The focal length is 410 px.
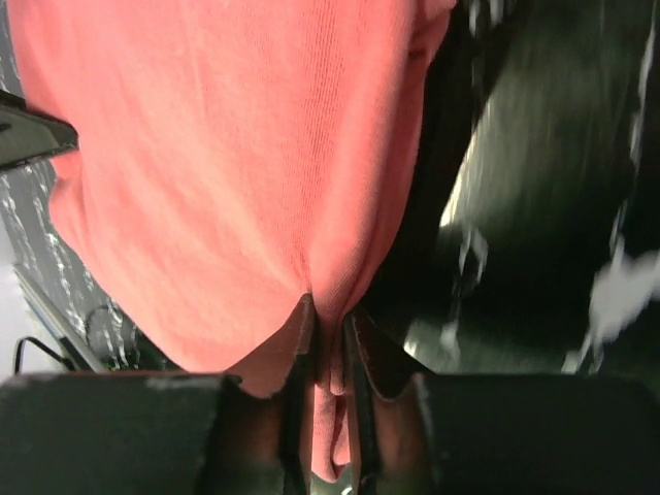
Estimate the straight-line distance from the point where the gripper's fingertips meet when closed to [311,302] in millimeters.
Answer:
17

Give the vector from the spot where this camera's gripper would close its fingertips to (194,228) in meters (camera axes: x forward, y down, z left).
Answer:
(0.036, -0.030, 0.063)

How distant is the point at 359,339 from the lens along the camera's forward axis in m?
0.100

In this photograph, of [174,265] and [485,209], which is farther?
[174,265]

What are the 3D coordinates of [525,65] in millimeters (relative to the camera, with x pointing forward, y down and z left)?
(91, -43, -44)

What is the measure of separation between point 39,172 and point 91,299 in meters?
0.134

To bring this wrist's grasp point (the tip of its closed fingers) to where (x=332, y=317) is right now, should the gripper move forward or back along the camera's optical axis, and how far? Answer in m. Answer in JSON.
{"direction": "back", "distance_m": 0.022}

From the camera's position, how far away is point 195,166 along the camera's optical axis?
0.172 metres

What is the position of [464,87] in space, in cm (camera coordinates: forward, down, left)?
(10.2, -4.2, -3.3)

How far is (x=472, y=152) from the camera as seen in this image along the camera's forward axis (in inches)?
4.18

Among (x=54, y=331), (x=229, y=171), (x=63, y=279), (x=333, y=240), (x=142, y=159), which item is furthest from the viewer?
(x=54, y=331)

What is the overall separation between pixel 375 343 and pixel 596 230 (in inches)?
2.29

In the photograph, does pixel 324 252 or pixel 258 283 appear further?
pixel 258 283

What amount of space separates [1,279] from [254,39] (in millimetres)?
795

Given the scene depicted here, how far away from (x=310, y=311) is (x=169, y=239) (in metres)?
0.109

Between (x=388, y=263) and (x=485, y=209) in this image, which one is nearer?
(x=485, y=209)

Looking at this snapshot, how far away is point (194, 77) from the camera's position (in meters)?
0.155

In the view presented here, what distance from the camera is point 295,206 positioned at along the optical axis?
0.142m

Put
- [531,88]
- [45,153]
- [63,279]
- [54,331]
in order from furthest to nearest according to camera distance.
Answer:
[54,331], [63,279], [45,153], [531,88]

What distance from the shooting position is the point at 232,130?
0.495 ft

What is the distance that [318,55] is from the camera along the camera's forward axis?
11.7 centimetres

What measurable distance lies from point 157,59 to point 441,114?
125mm

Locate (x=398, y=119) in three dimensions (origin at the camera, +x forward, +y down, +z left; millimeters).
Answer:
(107, -35, -17)

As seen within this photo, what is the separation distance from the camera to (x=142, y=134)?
0.191 m

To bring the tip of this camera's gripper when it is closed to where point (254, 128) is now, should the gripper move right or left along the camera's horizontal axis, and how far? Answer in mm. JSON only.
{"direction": "left", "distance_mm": 27}

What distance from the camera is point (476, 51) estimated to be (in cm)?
9.7

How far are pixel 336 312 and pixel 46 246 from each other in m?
0.484
